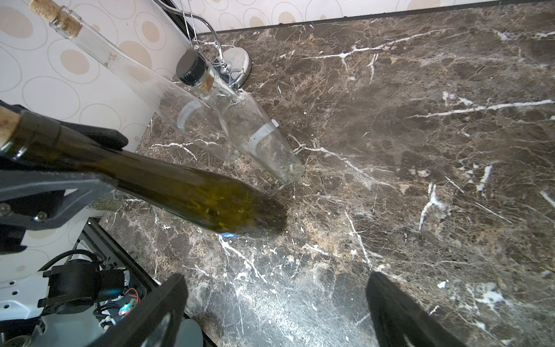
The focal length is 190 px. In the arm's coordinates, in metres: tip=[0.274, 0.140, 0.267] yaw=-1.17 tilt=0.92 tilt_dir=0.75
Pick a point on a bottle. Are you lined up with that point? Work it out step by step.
Bottle: at (255, 136)
Where the gripper would land, going straight down: (341, 264)
Gap right in the picture: about -0.068 m
Gap up in the picture: about 0.141 m
Picture right, in the arm's axes = (cos(yaw), sin(yaw)) = (cos(-1.17), sin(-1.17)) = (0.390, -0.921)
Picture up, in the arm's axes = (-sin(yaw), cos(yaw)) = (0.921, 0.390)
Move = gap right * picture right + gap up * picture up = -0.068 * (0.390, -0.921) + 0.141 * (0.921, 0.390) = (0.103, 0.118) m
New position = tip + move = (0.274, 0.140) + (0.103, 0.118) = (0.377, 0.258) m
Distance to move = sqrt(0.103^2 + 0.118^2) = 0.157 m
Lined up (within 0.02 m)? 0.157 >= 0.02, so no
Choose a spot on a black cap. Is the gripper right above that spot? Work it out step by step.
Black cap: at (191, 65)
Where the gripper would land, going straight down: (341, 264)
Gap right in the picture: about -0.076 m
Gap up in the picture: about 0.153 m
Picture right, in the arm's axes = (cos(yaw), sin(yaw)) = (cos(-1.17), sin(-1.17)) = (0.390, -0.921)
Picture up, in the arm's axes = (-sin(yaw), cos(yaw)) = (0.921, 0.390)
Move = gap right * picture right + gap up * picture up = -0.076 * (0.390, -0.921) + 0.153 * (0.921, 0.390) = (0.111, 0.130) m
New position = tip + move = (0.274, 0.140) + (0.111, 0.130) = (0.385, 0.270) m
Distance to move = sqrt(0.111^2 + 0.130^2) = 0.171 m
Lined up (within 0.02 m)? 0.171 >= 0.02, so no
